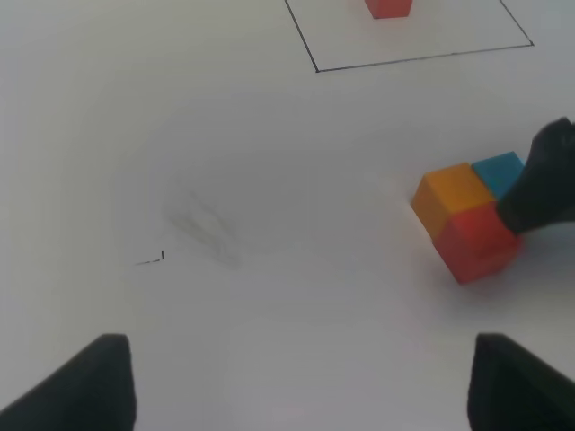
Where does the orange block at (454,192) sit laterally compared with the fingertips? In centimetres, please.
About 11 cm to the right.
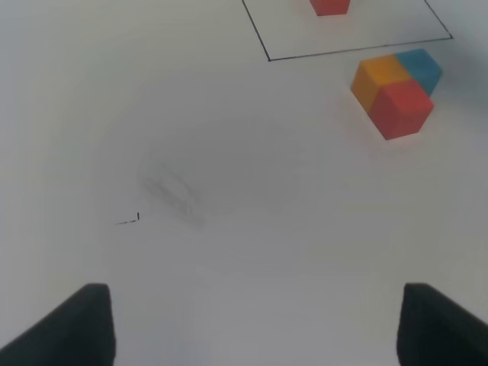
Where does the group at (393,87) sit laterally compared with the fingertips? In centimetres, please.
About 13 cm to the right.
